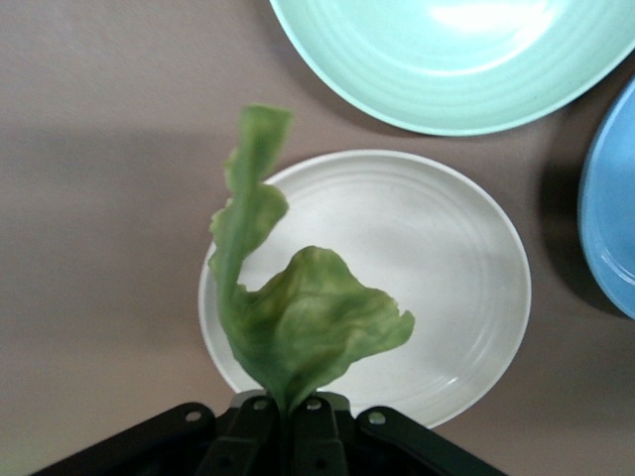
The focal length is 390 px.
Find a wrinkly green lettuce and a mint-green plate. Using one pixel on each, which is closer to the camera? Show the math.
Wrinkly green lettuce: pixel (296, 331), depth ≈ 11.9 cm
Mint-green plate: pixel (431, 66), depth ≈ 19.7 cm
Depths: 11.9 < 19.7
Closer: wrinkly green lettuce
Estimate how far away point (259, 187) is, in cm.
12.2
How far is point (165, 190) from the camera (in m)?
0.229
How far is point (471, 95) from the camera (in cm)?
19.7
